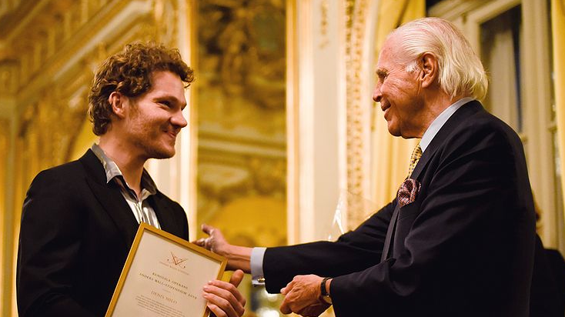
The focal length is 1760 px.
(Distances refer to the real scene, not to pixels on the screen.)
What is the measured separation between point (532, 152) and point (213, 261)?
3083mm

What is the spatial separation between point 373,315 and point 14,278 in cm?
1364

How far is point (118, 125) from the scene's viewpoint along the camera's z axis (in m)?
5.50

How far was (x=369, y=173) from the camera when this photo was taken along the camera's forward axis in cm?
980

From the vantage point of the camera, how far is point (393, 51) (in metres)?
5.26

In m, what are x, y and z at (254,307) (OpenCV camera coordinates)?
(-0.31, 1.62, 19.22)

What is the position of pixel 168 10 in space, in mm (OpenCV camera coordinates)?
(-811, -1059, 12602)

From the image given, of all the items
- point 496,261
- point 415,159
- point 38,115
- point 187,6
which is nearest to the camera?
point 496,261

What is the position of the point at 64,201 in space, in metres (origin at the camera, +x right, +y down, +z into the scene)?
(-0.61, 0.12, 4.90)

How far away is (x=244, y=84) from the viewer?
49.1 ft

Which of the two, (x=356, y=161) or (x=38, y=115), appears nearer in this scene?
(x=356, y=161)

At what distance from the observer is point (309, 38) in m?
11.0

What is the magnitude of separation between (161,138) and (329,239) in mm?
2236

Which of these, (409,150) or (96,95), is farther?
(409,150)

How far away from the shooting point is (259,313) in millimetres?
19062

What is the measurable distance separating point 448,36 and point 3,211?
13.8 m

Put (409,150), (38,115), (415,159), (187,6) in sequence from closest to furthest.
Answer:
(415,159)
(409,150)
(187,6)
(38,115)

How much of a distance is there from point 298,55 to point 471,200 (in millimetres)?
6884

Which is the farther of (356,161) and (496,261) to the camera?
(356,161)

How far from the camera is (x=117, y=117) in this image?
550cm

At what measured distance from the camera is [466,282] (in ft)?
14.2

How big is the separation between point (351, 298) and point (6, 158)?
1460cm

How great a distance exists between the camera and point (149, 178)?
227 inches
